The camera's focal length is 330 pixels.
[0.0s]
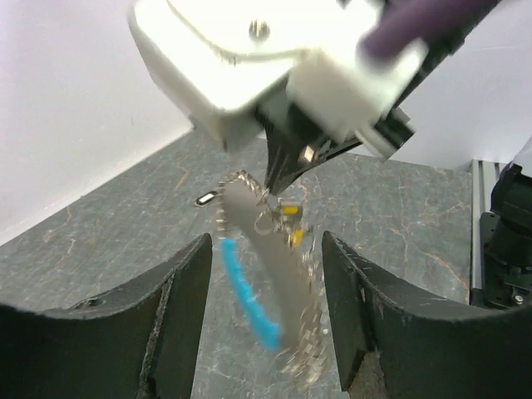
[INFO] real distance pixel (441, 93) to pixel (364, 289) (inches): 27.2
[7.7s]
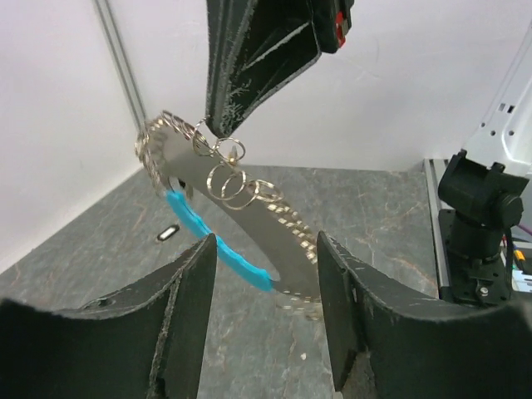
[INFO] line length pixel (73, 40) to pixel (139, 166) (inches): 12.9
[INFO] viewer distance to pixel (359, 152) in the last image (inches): 29.8
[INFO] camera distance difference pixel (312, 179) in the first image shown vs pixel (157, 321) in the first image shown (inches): 23.2
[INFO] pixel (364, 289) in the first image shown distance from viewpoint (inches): 3.5
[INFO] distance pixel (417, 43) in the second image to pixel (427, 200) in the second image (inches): 11.7
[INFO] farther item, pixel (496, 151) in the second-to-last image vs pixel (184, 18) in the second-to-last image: pixel (496, 151) in the second-to-last image
